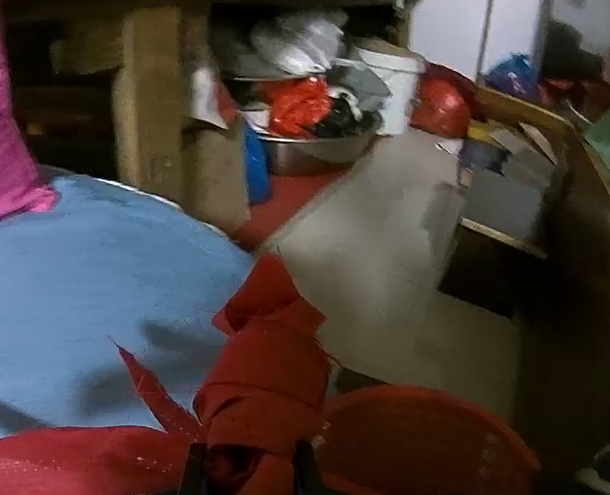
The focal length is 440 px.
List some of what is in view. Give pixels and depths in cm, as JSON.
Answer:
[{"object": "red scrap", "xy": [264, 384], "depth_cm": 11.4}]

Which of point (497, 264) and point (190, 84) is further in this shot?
point (497, 264)

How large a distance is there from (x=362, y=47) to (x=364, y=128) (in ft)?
1.599

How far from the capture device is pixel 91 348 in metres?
0.245

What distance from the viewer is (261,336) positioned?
12.7cm

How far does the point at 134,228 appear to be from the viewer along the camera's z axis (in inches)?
13.78

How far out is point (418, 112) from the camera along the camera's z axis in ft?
5.858

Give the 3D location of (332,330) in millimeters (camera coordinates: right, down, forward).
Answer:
(56, 163, 850)

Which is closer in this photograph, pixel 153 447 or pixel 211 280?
pixel 153 447

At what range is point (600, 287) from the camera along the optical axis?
46.9cm

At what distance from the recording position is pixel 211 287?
0.318m

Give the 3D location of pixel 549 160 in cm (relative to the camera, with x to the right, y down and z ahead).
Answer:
(99.6, -40.6, 156.1)

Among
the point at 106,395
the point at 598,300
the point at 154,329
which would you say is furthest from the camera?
the point at 598,300

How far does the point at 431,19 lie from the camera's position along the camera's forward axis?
74.98 inches

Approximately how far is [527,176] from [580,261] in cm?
86.1

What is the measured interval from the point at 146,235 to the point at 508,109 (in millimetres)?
1878

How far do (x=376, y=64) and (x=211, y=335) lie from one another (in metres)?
1.568

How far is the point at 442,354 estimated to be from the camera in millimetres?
828
